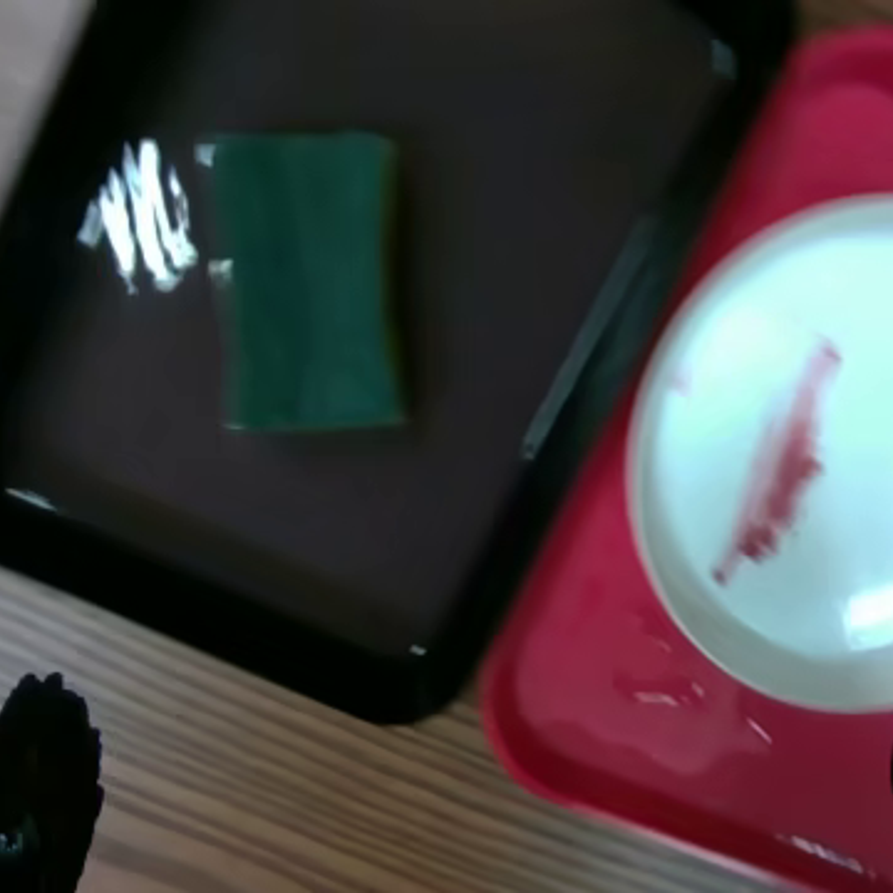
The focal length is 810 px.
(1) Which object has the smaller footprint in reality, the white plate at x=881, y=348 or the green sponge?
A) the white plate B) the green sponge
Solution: B)
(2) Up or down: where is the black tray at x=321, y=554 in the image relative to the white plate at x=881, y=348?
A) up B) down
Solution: B)
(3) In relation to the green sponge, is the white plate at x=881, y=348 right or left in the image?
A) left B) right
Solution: B)
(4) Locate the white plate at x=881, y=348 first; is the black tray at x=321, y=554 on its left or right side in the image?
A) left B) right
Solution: A)
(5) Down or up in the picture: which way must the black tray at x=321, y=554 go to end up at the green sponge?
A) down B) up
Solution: B)
